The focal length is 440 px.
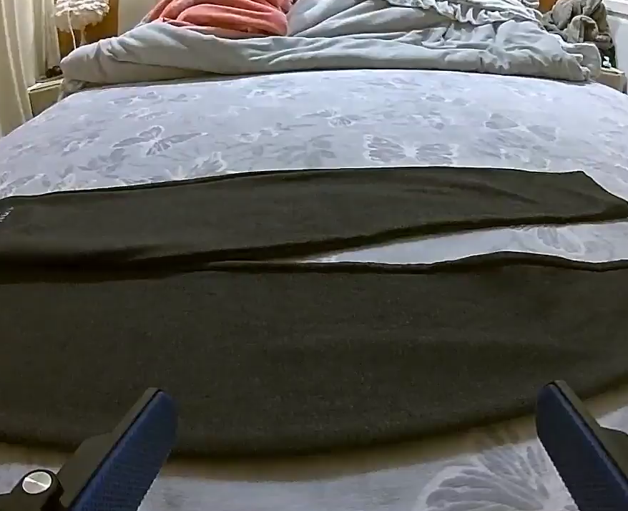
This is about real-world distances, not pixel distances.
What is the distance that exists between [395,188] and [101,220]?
0.282 m

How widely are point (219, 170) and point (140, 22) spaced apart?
49.30 inches

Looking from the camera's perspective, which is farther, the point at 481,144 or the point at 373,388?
the point at 481,144

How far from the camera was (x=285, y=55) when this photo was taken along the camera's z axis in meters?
1.027

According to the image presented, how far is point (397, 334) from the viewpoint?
9.52 inches

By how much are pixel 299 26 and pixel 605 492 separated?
131.9 cm

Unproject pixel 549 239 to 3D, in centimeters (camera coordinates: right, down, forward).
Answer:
(19.1, -1.4, 32.1)

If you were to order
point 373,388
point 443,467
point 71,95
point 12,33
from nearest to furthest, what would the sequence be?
point 443,467, point 373,388, point 71,95, point 12,33

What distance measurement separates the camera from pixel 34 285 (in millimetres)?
305

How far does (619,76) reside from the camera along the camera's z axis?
1464mm

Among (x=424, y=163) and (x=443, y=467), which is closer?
(x=443, y=467)

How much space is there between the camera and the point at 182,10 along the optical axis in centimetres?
113.4

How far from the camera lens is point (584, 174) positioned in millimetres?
432

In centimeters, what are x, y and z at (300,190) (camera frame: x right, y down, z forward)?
(-1.3, -6.1, 41.0)

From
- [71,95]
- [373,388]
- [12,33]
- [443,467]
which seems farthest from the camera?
[12,33]

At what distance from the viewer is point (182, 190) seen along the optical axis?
0.435 m

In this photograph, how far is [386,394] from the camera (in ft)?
0.674

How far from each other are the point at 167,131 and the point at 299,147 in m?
0.247

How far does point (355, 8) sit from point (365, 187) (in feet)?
3.498

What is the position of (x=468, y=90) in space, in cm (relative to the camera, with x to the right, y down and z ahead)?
(30.8, -33.7, 80.8)

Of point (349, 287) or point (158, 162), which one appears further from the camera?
point (158, 162)

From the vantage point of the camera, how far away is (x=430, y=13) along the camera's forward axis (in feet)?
3.917

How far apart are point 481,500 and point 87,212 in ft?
1.360
